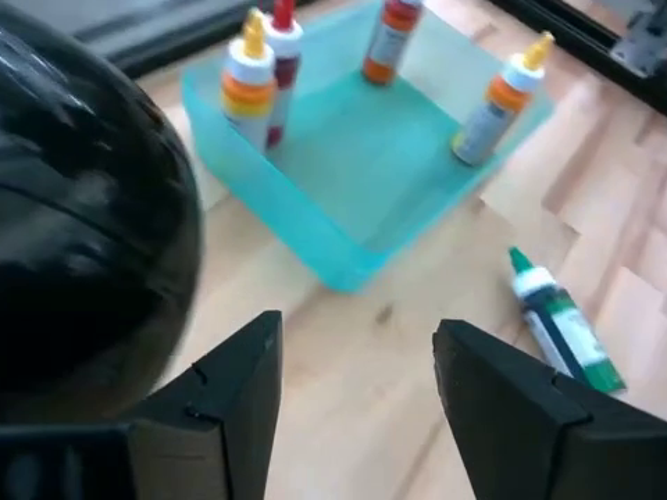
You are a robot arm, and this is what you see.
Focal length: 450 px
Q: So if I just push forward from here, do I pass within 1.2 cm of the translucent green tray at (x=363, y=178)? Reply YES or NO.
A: NO.
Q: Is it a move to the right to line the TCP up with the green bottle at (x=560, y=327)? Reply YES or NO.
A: YES.
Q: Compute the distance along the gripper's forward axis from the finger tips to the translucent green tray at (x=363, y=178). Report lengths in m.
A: 0.273
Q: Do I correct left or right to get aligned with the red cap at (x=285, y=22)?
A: left
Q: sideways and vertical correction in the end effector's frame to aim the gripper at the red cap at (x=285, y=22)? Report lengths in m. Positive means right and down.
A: [-0.034, -0.097]
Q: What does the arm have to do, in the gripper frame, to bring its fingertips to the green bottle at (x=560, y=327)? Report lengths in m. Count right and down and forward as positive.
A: [0.150, 0.094, 0.171]
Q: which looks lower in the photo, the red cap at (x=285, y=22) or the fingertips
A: The fingertips.
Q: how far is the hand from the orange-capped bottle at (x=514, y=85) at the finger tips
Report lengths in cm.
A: 30.6
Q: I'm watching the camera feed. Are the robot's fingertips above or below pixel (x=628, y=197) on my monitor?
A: Below.
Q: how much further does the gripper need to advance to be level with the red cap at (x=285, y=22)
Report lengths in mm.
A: 222
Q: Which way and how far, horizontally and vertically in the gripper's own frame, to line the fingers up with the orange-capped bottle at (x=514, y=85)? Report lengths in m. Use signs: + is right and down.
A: [0.136, -0.060]
